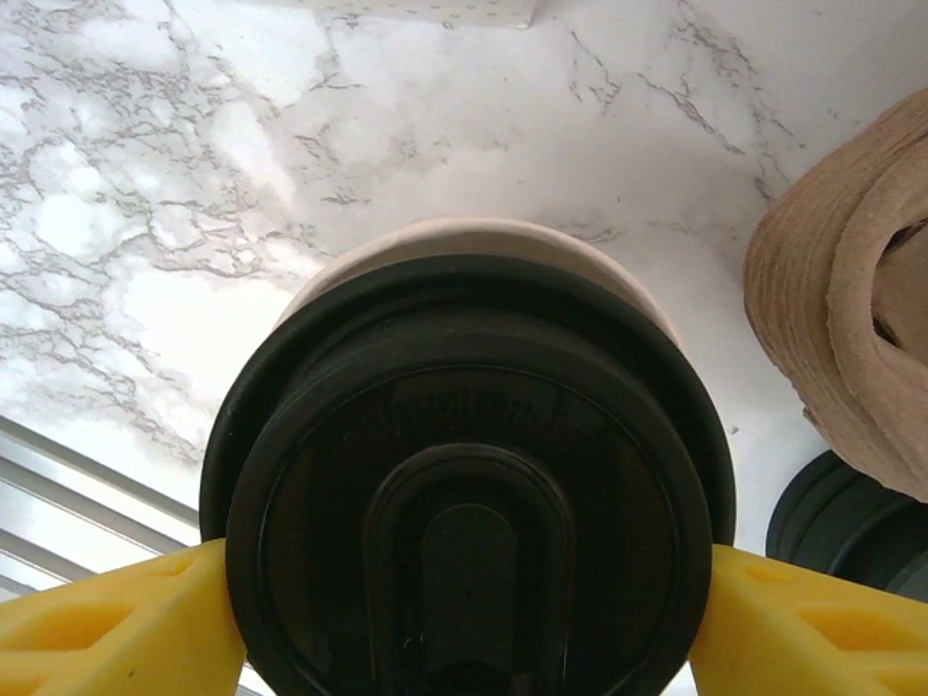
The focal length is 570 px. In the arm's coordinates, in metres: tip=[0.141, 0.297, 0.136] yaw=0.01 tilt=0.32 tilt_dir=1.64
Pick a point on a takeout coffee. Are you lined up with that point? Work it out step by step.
Takeout coffee: pixel (464, 479)
Where the gripper would land: (466, 569)
Offset right in the picture ≈ 0.000 m
Offset up in the picture ≈ 0.019 m
Picture right, in the arm's axes = (cos(yaw), sin(yaw)) = (cos(0.01), sin(0.01)) = (1.000, 0.010)
Picture up, in the arm's axes = (-sin(yaw), cos(yaw)) = (-0.010, 1.000)
Move = offset right × picture right + offset up × picture up = 0.000 × (1.000, 0.010) + 0.019 × (-0.010, 1.000) = (0.000, 0.019) m
Target = tip + move = (0.141, 0.297) + (0.000, 0.019) = (0.141, 0.316) m
Length of the move = √(0.000² + 0.019²) = 0.019 m
Lined up (within 0.02 m)? 0.019 < 0.02, so yes
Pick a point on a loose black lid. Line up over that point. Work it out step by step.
Loose black lid: pixel (848, 522)
Where the gripper would land: (466, 569)
Offset right in the picture ≈ 0.128 m
Offset up in the picture ≈ -0.035 m, after correcting for the viewing angle (in raw pixels, the point is above the landing spot)
Picture right, in the arm's axes = (cos(yaw), sin(yaw)) = (cos(0.01), sin(0.01)) = (1.000, 0.010)
Picture up, in the arm's axes = (-sin(yaw), cos(yaw)) = (-0.010, 1.000)
Move = offset right × picture right + offset up × picture up = 0.128 × (1.000, 0.010) + (-0.035) × (-0.010, 1.000) = (0.128, -0.034) m
Target = tip + move = (0.141, 0.297) + (0.128, -0.034) = (0.269, 0.263) m
Length of the move = √(0.128² + (-0.034)²) = 0.132 m
Lined up to begin with (within 0.02 m)? 0.132 ≥ 0.02, so no
